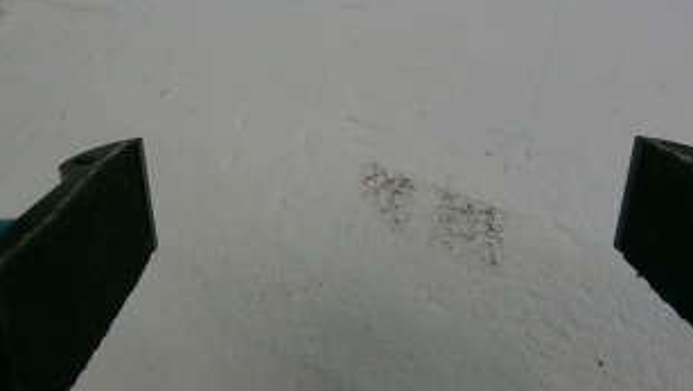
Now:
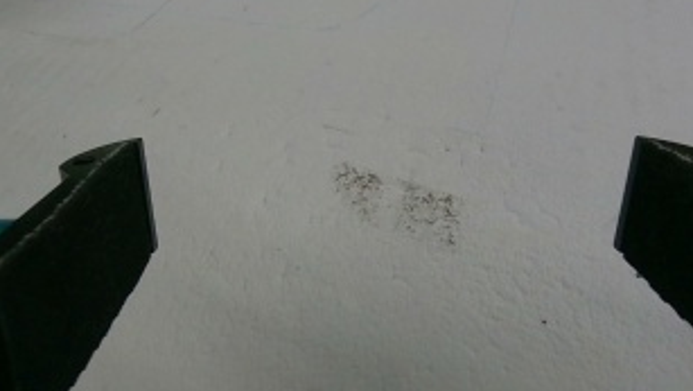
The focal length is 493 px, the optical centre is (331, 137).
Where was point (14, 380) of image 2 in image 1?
on the gripper
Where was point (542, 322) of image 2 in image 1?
[598, 362]
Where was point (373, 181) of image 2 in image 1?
[405, 186]
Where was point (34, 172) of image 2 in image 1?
[29, 157]
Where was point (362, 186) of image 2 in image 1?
[393, 191]
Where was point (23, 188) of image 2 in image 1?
[16, 175]
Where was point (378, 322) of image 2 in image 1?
[411, 352]
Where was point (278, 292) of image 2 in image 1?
[299, 311]
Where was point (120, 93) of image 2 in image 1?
[124, 70]
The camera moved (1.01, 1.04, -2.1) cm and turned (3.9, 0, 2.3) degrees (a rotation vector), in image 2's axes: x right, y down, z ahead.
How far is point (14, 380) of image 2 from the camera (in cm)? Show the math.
In image 1: it moves with the camera, so can't triangulate
Depth ~ 5.9 cm
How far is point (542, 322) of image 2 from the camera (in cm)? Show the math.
In image 1: (598, 362)
Lens distortion: small
Without the rotation = (598, 362) rotated by (-3.9, 0, -2.3) degrees = (617, 392)
Shift in x = 617 - 542 = 75 px
Pixels from centre = 617 - 331 = 286 px
Depth = (focal length * move right - pixels from centre * move ahead) / shift = (493 * 1.01 - 286 * (-2.1)) / 75 = (497.93 - (-600.6)) / 75 = 1098.53 / 75 = 14.6 cm
